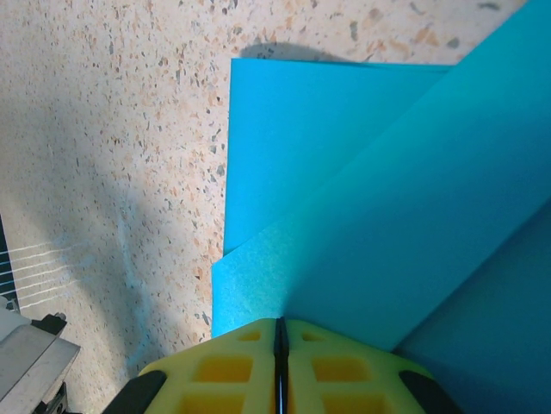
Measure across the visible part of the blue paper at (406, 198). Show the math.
Actual span ≈ 2.7 cm
Edge pixels: (365, 149), (469, 274)
Span in pixels = √((469 - 365)² + (274 - 149)²) = 163 px
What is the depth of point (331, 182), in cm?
6.9
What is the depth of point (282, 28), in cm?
7.7
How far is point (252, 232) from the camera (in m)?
0.092
